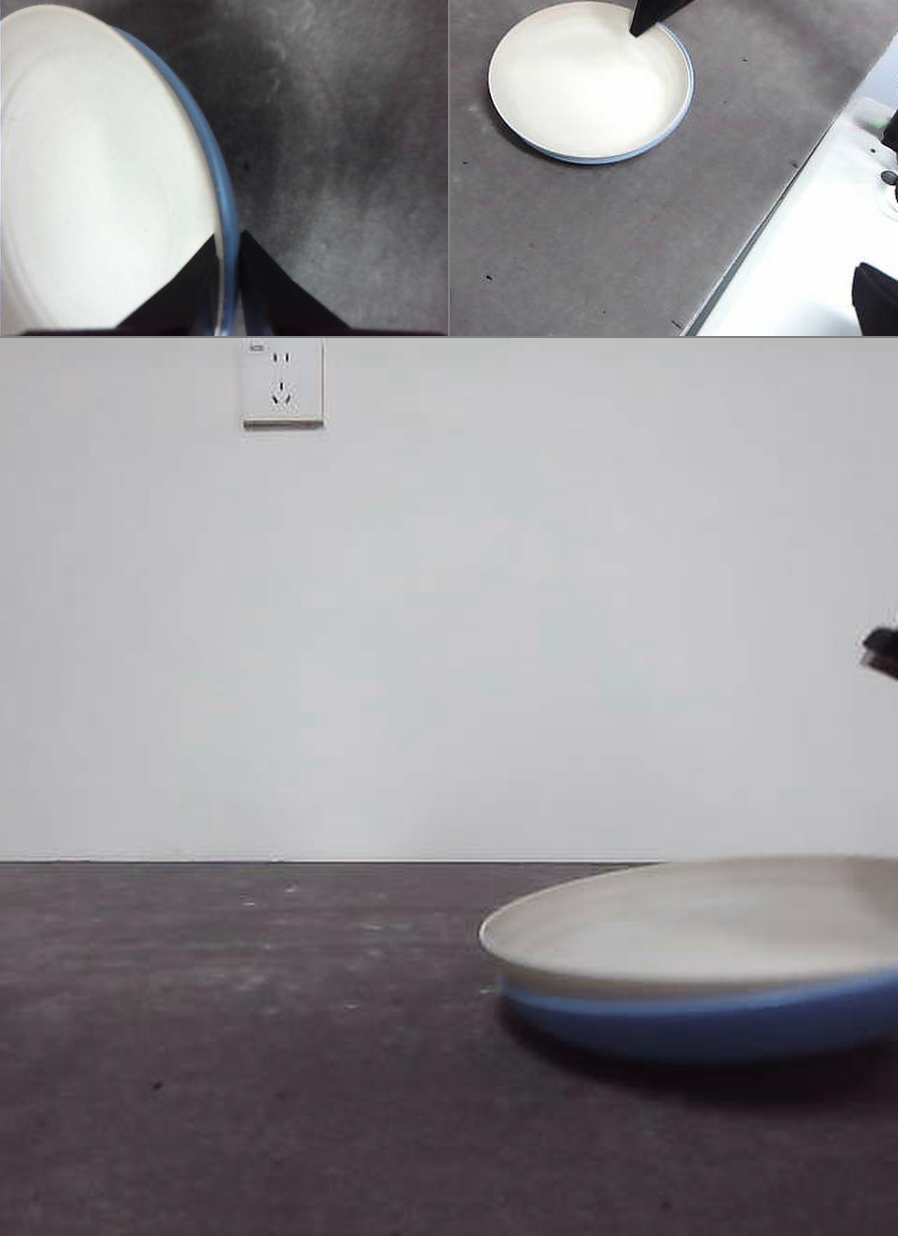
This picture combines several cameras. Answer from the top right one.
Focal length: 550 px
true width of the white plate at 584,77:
21.4 cm
